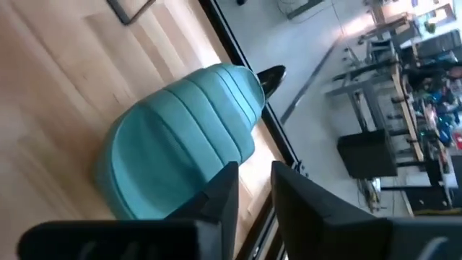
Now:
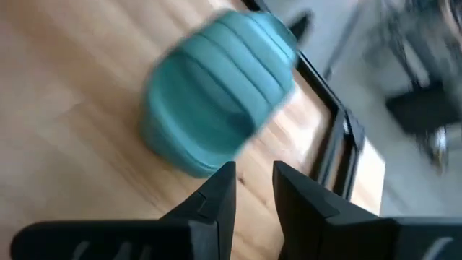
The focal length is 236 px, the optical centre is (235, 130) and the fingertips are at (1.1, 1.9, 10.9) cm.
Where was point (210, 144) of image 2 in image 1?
[156, 198]
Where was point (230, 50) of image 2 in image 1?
[198, 114]
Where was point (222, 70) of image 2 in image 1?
[186, 132]
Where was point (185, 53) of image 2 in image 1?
[152, 109]
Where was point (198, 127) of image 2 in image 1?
[151, 181]
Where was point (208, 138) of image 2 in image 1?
[156, 193]
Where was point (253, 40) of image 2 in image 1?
[223, 106]
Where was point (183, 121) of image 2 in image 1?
[137, 175]
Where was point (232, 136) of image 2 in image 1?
[183, 191]
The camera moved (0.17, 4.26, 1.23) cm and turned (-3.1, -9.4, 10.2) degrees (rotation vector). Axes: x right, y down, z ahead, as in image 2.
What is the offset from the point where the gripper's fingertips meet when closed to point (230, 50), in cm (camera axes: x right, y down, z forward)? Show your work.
Same point in image 1: (198, 114)
Lens distortion: small
Corrected for the turn = (198, 114) rotated by (3.1, 9.4, -10.2) degrees = (233, 105)
Disparity in y = 105 - 50 = 55 px
Pixels from centre = 105 - 130 = -25 px
Depth = (focal length * move down - pixels from centre * move ahead) / disparity = (236 * 4.26 - (-25) * 1.23) / 55 = (1005.36 - (-30.75)) / 55 = 1036.11 / 55 = 18.8 cm
Right of the camera = (x - centre x) * depth / focal length = (230 - 235) * 18.8 / 236 = -0.4 cm
Down from the camera = (y - centre y) * depth / focal length = (50 - 130) * 18.8 / 236 = -6.4 cm
From the fingertips = (right, down, depth) - fingertips = (-0.4, -6.4, 18.8) - (1.1, 1.9, 10.9) = (-1.5, -8.3, 7.9) cm
Is that point where the fingertips would close? no
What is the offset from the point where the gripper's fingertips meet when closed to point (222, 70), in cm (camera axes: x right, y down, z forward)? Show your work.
Same point in image 1: (186, 132)
Lens distortion: small
Corrected for the turn = (186, 132) rotated by (3.1, 9.4, -10.2) degrees = (225, 124)
Disparity in y = 124 - 70 = 54 px
Pixels from centre = 124 - 130 = -6 px
Depth = (focal length * move down - pixels from centre * move ahead) / disparity = (236 * 4.26 - (-6) * 1.23) / 54 = (1005.36 - (-7.38)) / 54 = 1012.74 / 54 = 18.8 cm
Right of the camera = (x - centre x) * depth / focal length = (222 - 235) * 18.8 / 236 = -1.0 cm
Down from the camera = (y - centre y) * depth / focal length = (70 - 130) * 18.8 / 236 = -4.8 cm
From the fingertips = (right, down, depth) - fingertips = (-1.0, -4.8, 18.8) - (1.1, 1.9, 10.9) = (-2.1, -6.7, 7.9) cm
Is that point where the fingertips would close? no
